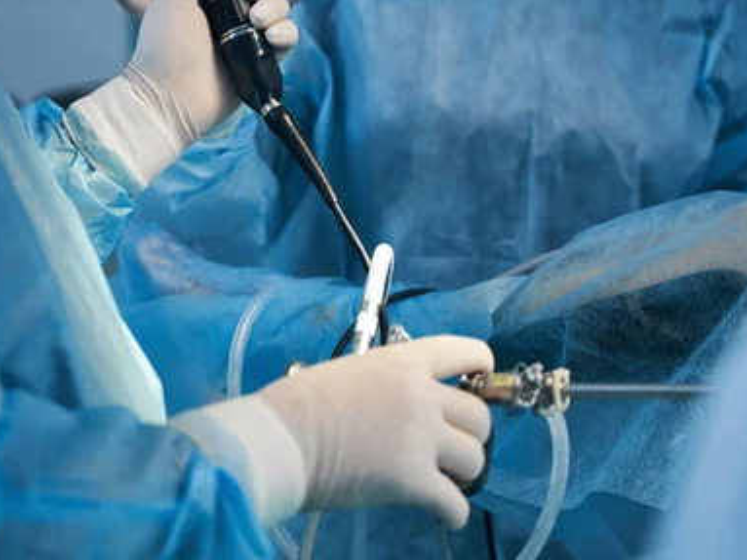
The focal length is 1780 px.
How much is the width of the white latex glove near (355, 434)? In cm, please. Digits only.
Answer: 8.3
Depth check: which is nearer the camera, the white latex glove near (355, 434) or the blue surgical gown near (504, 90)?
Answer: white latex glove
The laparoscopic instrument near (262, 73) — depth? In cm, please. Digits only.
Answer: 126.1
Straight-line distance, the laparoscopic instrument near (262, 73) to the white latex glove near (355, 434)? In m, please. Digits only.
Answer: 0.341
